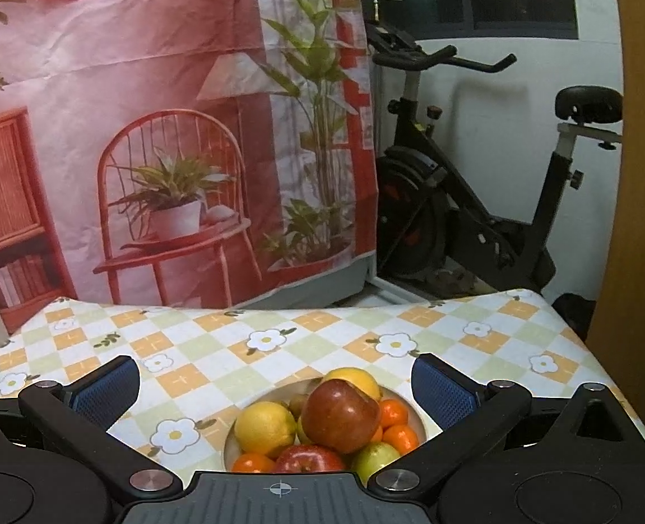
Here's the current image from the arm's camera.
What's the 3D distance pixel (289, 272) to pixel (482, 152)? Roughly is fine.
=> 0.9 meters
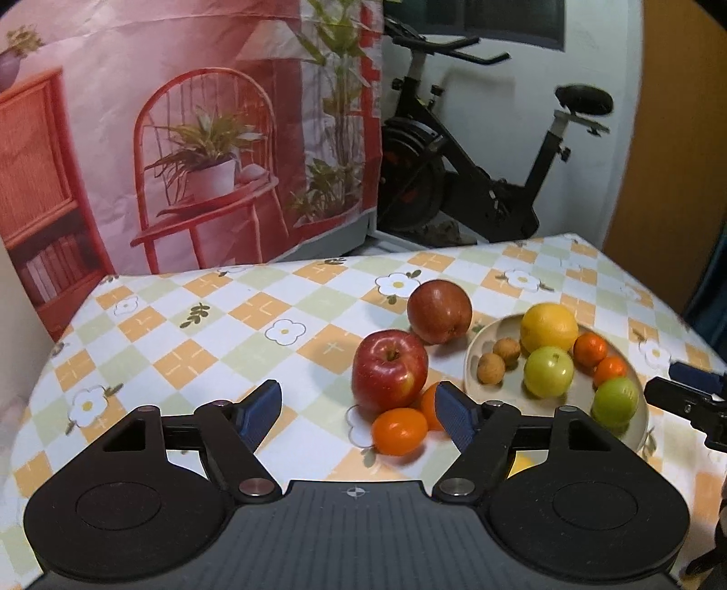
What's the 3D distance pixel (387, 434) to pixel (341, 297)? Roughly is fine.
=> 0.2 meters
